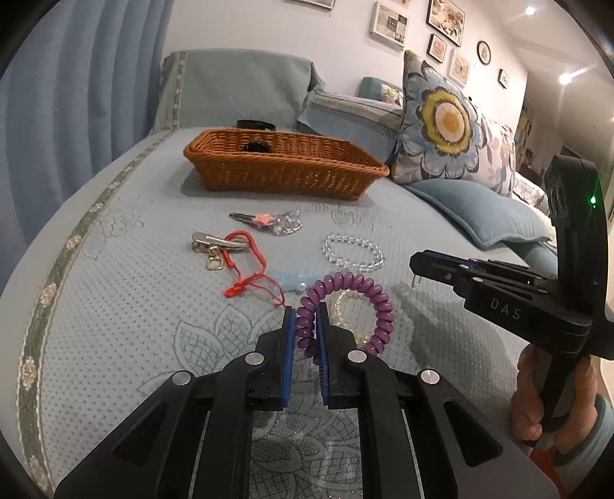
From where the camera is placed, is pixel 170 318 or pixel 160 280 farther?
pixel 160 280

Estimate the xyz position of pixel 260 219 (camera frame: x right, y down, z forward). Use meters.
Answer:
(-0.048, -0.036, 0.244)

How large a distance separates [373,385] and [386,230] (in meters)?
0.261

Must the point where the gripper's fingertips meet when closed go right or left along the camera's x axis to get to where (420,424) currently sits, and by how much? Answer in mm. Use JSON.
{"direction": "right", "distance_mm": 33}

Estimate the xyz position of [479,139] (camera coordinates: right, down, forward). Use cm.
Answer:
(49.2, -32.5, 47.9)

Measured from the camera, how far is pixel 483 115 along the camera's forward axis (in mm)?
495

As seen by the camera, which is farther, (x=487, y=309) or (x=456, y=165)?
(x=456, y=165)

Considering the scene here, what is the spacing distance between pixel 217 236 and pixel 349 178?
0.193m

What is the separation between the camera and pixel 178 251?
197 mm

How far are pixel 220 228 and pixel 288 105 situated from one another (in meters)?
1.104

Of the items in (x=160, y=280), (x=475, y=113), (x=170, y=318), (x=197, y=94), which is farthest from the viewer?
(x=197, y=94)

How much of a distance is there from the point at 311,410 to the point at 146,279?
6.28 inches

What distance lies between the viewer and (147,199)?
0.266m

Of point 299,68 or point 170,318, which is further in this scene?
point 299,68

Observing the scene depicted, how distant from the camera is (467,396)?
123mm

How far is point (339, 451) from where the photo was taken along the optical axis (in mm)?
97

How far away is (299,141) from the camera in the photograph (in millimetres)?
423

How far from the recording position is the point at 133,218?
0.743 feet

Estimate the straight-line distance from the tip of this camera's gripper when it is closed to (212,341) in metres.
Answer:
0.065

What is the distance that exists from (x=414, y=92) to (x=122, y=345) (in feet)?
2.281

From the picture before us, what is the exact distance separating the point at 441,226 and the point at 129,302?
1.544 ft

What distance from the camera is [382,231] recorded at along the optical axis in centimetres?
29.3

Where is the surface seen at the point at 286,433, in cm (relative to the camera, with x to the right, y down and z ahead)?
(-1.1, 9.8, 10.1)

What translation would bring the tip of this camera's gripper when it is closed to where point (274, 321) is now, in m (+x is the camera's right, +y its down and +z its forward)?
(-0.022, 0.012, 0.030)

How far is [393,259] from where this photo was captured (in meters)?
0.246

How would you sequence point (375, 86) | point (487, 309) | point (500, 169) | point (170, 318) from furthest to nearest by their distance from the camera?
point (375, 86)
point (500, 169)
point (170, 318)
point (487, 309)

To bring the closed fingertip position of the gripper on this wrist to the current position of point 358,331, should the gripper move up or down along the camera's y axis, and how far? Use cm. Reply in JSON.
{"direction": "down", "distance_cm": 2.2}
